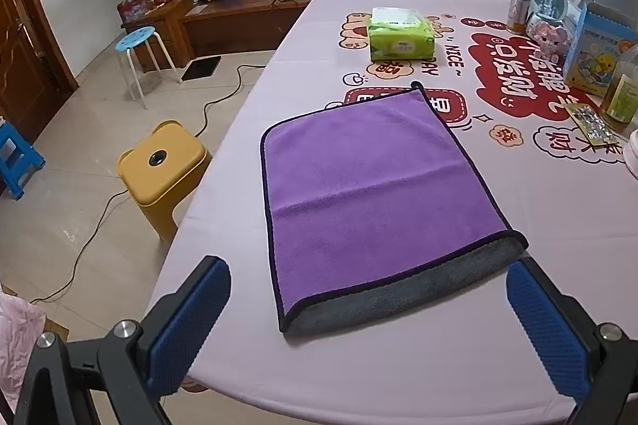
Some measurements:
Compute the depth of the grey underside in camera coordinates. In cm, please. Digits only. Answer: 32.6
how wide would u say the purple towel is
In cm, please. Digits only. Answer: 29.5
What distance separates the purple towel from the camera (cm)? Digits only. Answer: 40.9
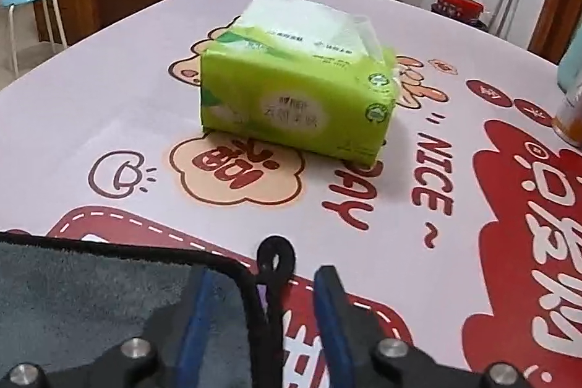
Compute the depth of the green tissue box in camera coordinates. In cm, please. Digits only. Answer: 23.5
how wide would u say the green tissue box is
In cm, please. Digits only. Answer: 13.2
